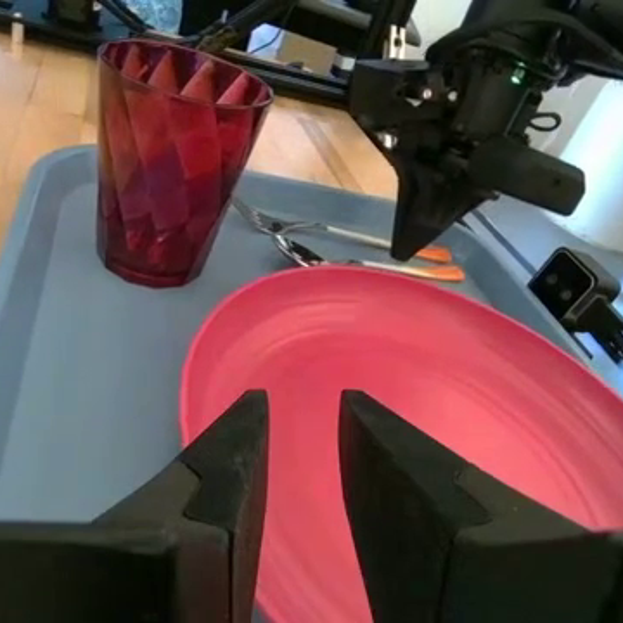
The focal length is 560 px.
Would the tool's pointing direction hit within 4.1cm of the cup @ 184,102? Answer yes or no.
No
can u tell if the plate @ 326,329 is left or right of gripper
Right
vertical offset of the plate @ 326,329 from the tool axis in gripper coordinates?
6.5cm down
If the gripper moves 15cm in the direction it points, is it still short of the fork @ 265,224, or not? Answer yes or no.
Yes
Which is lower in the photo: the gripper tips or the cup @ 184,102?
The gripper tips
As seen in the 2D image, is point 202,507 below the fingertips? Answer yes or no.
Yes
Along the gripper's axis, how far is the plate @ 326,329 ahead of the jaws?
21.4cm
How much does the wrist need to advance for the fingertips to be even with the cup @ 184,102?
18.1cm
